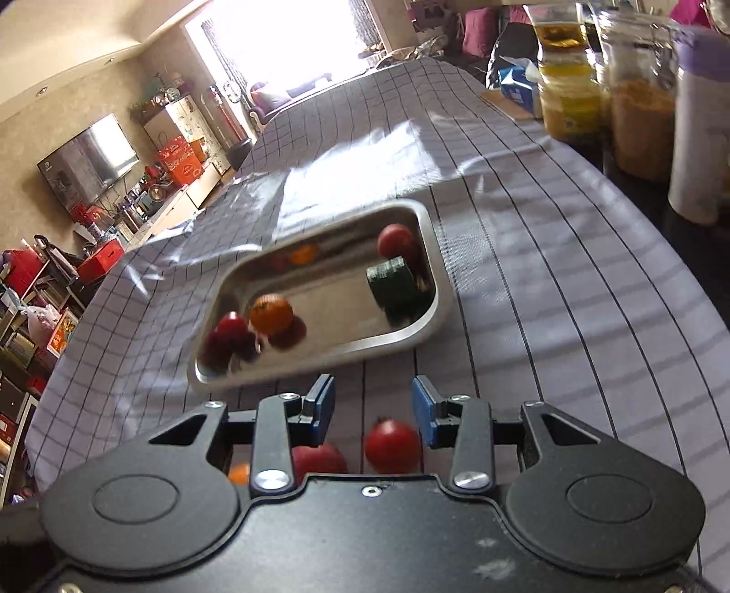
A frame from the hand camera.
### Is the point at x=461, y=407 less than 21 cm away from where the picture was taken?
Yes.

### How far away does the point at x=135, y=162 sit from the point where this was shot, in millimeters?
2933 mm.

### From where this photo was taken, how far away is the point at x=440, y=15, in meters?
2.908 m.

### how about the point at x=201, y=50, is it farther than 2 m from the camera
Yes.

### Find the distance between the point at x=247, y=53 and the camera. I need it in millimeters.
3323 mm.

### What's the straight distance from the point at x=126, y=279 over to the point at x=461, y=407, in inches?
24.4 in.

